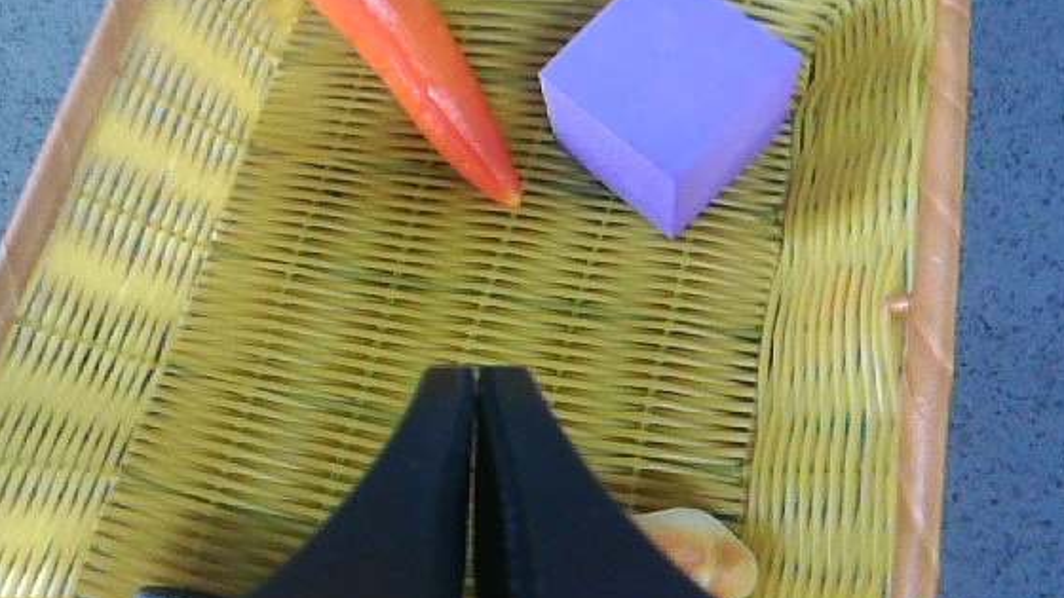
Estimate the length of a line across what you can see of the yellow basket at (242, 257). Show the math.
Physical size: about 29.4 cm
Edges: (1, 250), (957, 265)
Apparent size = sqrt((957 - 1)^2 + (265 - 250)^2) = 956 px
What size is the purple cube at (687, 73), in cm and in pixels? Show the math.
Physical size: about 7.6 cm
Edges: (591, 170), (745, 16)
Apparent size = sqrt((745 - 591)^2 + (170 - 16)^2) = 218 px
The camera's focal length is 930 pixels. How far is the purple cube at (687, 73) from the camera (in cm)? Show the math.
Distance from the camera = focal length * physical size / apparent size = 930 * 7.6 / 218 = 32.4 cm
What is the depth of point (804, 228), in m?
0.330
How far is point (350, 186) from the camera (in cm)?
37.3
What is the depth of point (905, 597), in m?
0.245
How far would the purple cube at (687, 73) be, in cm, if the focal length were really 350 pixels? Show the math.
Distance from the camera = focal length * physical size / apparent size = 350 * 7.6 / 218 = 12.2 cm
